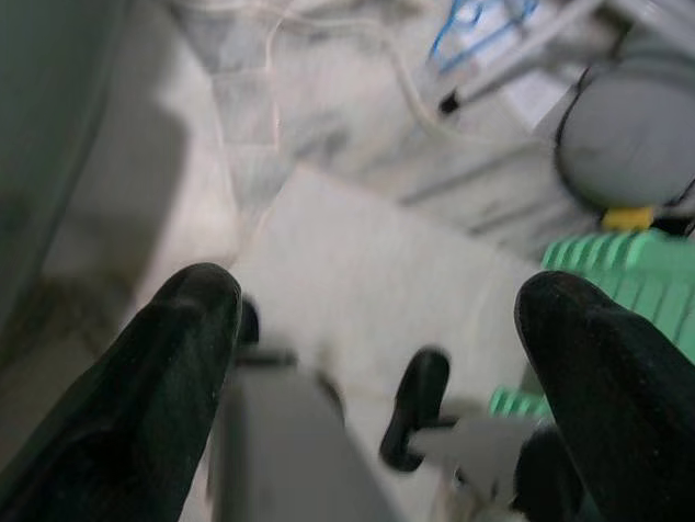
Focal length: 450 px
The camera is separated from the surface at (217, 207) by 24.7 inches.
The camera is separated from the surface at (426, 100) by 28.0 inches.
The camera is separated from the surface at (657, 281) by 22.6 inches.
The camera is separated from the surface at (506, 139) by 29.7 inches.
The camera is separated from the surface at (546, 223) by 30.8 inches.
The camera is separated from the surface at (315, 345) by 25.7 inches.
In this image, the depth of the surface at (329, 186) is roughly 26.4 inches.
